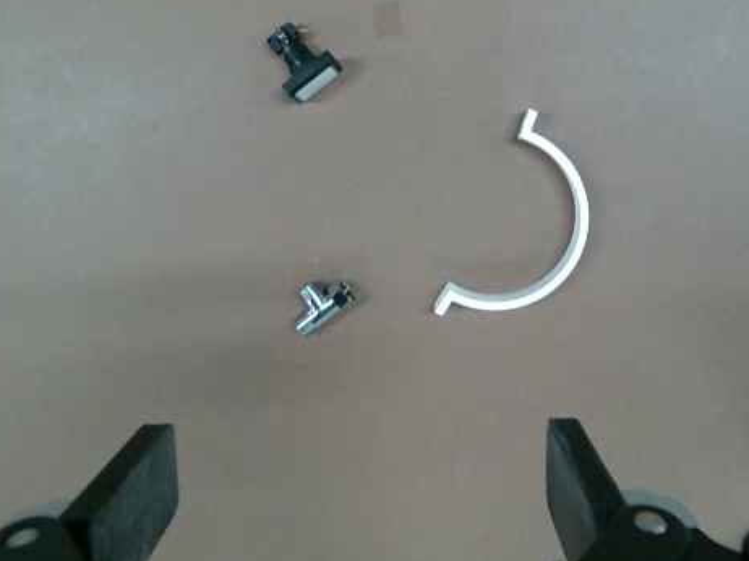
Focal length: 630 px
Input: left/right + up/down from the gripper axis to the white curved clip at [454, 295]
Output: Right by 5.3 cm / down by 5.5 cm
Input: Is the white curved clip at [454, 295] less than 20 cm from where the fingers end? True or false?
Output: False
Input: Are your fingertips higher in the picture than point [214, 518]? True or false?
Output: True
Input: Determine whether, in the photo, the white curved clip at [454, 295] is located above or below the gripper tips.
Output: Above
